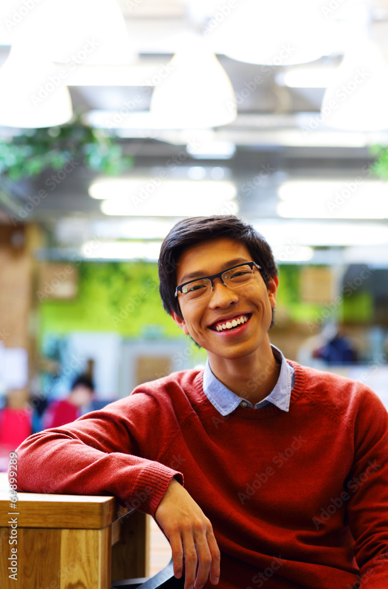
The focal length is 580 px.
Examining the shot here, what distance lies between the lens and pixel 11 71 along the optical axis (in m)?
2.12

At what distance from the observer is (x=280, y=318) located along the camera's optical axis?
25.3 ft

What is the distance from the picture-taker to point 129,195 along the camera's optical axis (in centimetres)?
473

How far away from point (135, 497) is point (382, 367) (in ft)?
15.3

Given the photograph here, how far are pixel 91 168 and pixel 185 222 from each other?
3277mm

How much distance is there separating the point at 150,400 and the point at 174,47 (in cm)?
225

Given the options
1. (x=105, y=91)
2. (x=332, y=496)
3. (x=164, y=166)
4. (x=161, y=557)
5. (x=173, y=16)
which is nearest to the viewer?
(x=332, y=496)

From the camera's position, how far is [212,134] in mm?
4020

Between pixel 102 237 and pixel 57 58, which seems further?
pixel 102 237

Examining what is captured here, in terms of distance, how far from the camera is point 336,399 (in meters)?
1.38

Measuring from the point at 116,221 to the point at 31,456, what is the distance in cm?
470

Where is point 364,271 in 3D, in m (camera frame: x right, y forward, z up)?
(1.99, 6.71, 0.27)

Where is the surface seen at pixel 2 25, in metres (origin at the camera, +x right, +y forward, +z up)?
(-0.82, 2.44, 1.14)

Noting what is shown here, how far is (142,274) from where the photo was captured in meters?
8.07

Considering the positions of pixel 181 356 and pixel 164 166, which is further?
pixel 181 356

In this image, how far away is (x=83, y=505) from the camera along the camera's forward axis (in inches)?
39.7

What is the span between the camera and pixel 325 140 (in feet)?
13.9

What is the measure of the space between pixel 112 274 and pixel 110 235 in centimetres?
223

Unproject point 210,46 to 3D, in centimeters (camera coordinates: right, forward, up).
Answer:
(6, 209, 90)

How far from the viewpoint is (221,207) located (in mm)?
4781

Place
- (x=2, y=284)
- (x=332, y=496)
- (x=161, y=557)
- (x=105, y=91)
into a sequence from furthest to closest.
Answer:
(x=2, y=284)
(x=105, y=91)
(x=161, y=557)
(x=332, y=496)

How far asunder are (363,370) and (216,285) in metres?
3.83

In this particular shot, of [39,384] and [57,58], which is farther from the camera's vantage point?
[39,384]
